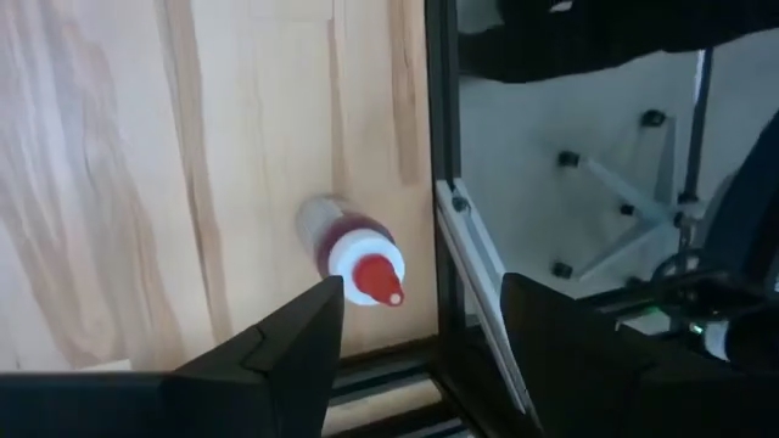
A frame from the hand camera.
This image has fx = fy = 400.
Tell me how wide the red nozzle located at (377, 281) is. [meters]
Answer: 0.020 m.
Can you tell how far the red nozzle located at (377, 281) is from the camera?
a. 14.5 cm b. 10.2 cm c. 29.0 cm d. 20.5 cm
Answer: a
